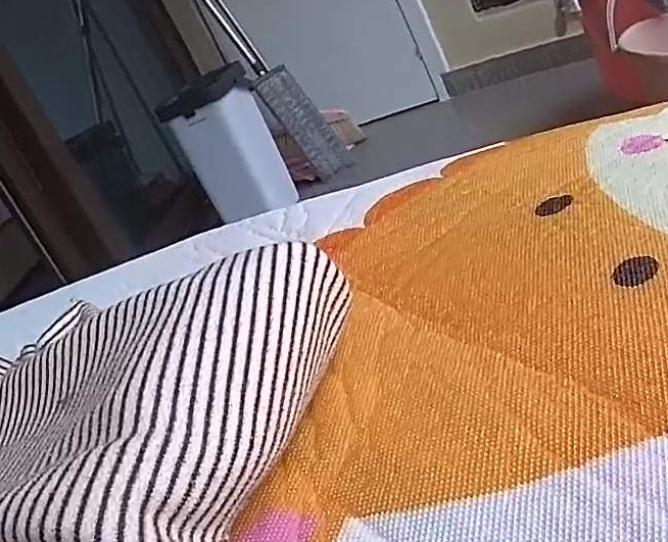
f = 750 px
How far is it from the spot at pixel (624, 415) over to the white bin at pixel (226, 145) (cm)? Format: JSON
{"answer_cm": 163.3}
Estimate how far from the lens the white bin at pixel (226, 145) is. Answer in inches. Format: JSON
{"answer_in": 68.5}
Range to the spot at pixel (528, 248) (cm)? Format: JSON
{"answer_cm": 25.3}
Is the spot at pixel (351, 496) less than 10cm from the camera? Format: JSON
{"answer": false}
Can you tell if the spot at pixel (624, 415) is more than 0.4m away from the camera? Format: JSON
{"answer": false}
